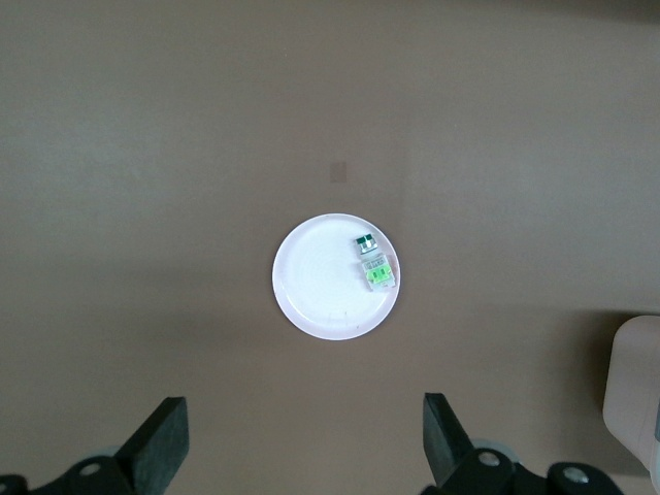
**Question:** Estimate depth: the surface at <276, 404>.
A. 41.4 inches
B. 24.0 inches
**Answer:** B

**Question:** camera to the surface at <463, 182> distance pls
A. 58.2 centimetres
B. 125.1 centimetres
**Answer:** A

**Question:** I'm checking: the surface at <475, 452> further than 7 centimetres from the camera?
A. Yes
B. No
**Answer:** A

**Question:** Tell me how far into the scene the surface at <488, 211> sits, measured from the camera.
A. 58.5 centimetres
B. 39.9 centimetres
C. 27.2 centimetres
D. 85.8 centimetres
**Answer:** A

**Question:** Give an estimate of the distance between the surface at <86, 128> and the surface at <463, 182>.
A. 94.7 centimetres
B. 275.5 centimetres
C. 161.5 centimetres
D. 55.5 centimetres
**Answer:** D

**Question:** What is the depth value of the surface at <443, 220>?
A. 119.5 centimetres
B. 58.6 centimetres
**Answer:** B

